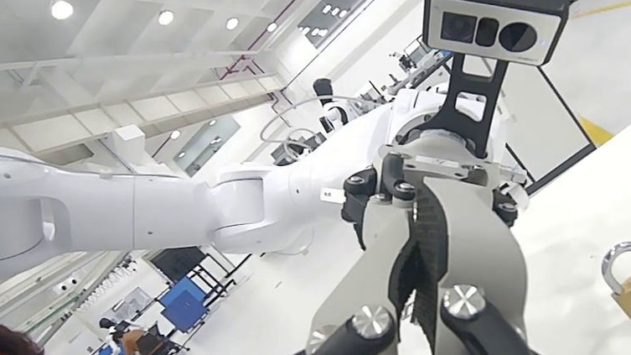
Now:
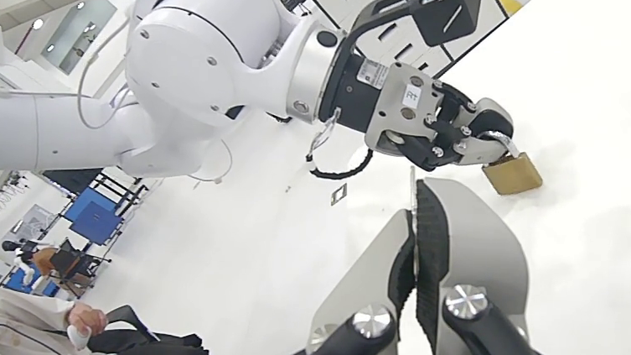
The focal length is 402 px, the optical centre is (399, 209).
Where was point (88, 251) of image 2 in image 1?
[171, 337]
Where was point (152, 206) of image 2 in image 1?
[236, 299]
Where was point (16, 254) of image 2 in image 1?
[109, 332]
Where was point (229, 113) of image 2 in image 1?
moved
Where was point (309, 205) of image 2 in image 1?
hidden
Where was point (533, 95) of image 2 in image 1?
out of view
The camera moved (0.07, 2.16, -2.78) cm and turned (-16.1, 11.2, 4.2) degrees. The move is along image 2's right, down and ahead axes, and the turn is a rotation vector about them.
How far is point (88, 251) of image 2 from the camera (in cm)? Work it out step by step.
In image 1: (171, 337)
Lens distortion: too large to triangulate
Depth ≈ 490.3 cm
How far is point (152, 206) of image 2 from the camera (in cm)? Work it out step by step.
In image 1: (236, 299)
Lens distortion: too large to triangulate
Depth ≈ 578.7 cm
